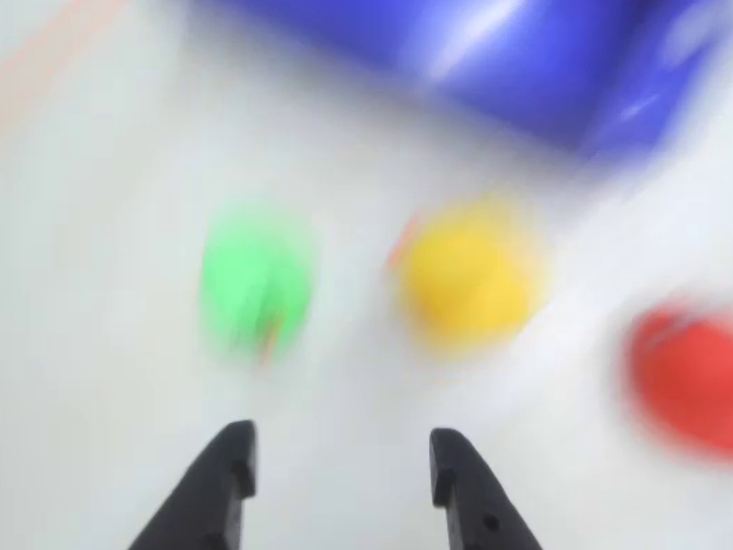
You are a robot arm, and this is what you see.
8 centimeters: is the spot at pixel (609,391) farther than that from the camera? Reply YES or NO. YES.
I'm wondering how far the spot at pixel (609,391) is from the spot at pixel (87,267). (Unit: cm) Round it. 29
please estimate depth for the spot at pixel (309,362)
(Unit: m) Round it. 0.24
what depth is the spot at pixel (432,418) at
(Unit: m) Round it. 0.21
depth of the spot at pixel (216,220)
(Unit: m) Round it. 0.28
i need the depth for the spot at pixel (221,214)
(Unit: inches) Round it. 11
